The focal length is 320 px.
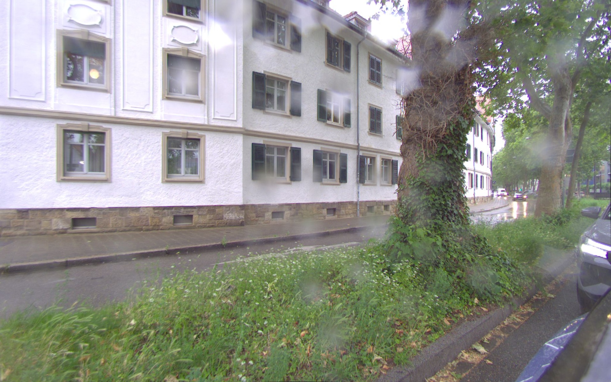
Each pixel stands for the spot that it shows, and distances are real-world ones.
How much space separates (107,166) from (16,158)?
2466 mm

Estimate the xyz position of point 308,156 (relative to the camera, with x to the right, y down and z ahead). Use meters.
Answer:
(0.35, -1.45, 15.20)

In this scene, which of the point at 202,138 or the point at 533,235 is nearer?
the point at 533,235

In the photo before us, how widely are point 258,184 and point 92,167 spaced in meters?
6.09

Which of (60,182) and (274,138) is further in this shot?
(274,138)

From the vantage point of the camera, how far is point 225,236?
10.1 m

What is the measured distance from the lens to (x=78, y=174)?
10.7m

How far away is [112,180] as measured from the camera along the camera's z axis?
10976 mm

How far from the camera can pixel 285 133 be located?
1425 centimetres

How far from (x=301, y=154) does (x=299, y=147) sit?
348 millimetres

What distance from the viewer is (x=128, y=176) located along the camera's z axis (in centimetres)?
1118

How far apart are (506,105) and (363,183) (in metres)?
9.99

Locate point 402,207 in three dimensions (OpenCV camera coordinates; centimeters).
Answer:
(158, 31, 492)

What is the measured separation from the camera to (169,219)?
1162cm

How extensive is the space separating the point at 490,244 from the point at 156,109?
36.9ft

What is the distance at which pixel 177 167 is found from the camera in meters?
12.4

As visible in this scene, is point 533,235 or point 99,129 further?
point 99,129

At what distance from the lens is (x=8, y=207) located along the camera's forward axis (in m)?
9.81

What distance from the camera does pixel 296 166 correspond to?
14670 millimetres

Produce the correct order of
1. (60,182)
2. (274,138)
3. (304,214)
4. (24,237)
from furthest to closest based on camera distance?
(304,214) → (274,138) → (60,182) → (24,237)

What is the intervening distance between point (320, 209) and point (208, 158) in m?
6.08

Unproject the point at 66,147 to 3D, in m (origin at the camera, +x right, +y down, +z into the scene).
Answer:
(-7.91, -1.27, 10.62)

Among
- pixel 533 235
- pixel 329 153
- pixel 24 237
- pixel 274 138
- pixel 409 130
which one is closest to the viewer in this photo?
pixel 409 130
